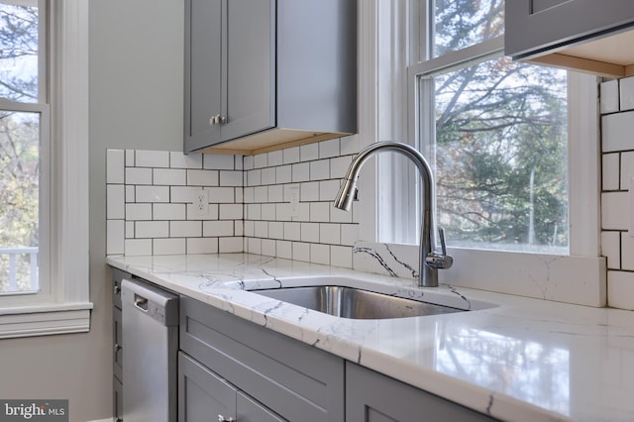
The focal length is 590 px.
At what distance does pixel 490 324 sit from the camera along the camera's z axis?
42.1 inches

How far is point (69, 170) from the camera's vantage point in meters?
2.65

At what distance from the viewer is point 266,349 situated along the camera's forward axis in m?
1.25

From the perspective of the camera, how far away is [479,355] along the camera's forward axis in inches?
33.0

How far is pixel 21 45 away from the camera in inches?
106

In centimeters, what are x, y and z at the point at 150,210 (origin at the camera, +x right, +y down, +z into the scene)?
(-80, 0, 284)

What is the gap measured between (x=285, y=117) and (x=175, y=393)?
96 centimetres

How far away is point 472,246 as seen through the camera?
5.90 feet

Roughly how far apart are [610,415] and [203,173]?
8.36 ft

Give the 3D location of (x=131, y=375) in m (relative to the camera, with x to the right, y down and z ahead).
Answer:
(-0.71, 0.63, 2.26)

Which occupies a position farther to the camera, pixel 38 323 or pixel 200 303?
pixel 38 323

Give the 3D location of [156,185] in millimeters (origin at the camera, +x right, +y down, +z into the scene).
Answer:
(-774, -121, 2854)

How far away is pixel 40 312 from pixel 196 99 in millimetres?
1165

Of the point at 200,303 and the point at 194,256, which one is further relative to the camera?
the point at 194,256

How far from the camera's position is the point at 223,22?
7.93 ft

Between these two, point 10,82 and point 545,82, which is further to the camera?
point 10,82

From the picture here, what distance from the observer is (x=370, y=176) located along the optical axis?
204cm

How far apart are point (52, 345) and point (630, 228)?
2.37m

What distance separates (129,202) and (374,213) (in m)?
1.33

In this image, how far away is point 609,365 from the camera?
0.79 metres

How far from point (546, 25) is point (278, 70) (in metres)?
1.16
